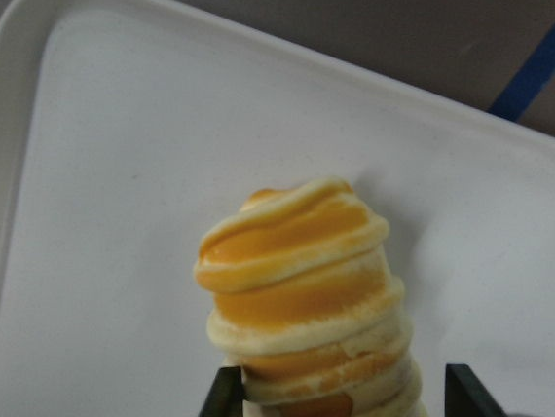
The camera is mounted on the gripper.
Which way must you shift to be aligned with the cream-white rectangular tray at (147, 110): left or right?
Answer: Left, judging by the image.
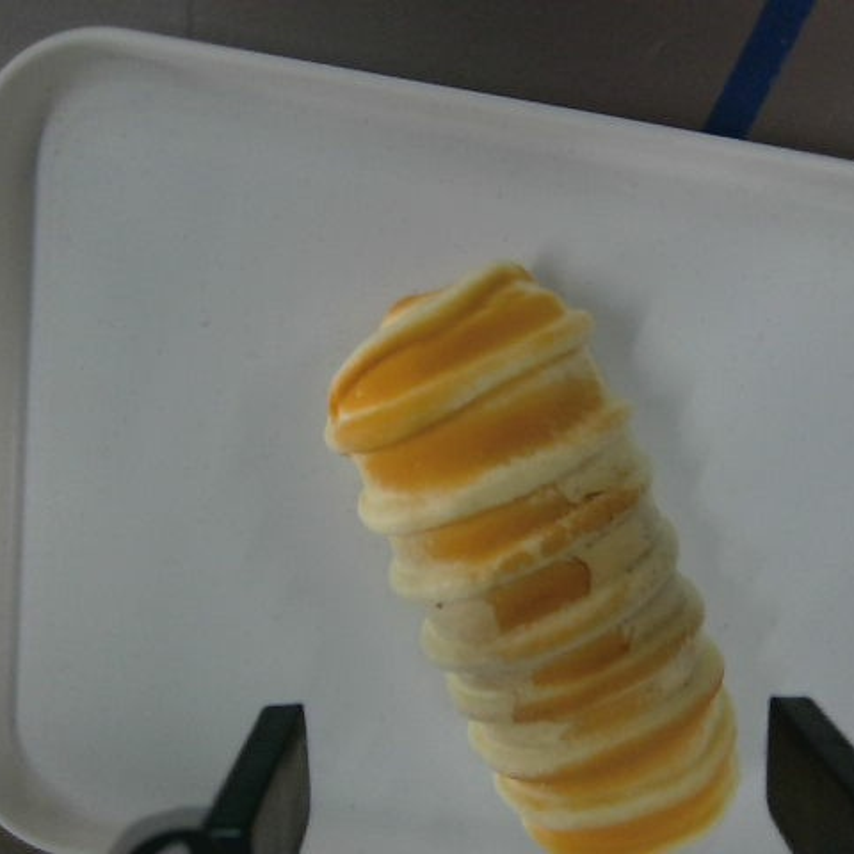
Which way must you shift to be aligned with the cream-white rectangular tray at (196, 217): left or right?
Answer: Left, judging by the image.
